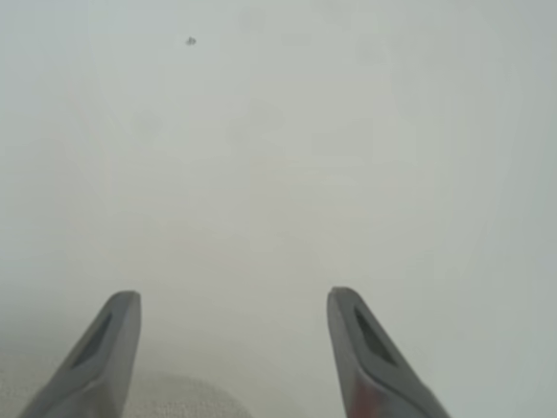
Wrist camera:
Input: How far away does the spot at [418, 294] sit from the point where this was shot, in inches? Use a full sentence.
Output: The estimated depth of the spot at [418, 294] from the camera is 18.8 in.
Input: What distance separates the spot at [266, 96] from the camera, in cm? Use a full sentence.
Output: The z-distance from the camera to the spot at [266, 96] is 34.8 cm.
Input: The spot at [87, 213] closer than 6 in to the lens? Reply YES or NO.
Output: NO
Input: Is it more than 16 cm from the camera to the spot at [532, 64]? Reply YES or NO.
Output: YES
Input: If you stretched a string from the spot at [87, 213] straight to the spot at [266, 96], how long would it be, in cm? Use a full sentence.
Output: distance from the spot at [87, 213] to the spot at [266, 96] is roughly 15.9 cm
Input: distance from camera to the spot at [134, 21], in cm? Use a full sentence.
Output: The spot at [134, 21] has a depth from the camera of 30.7 cm.
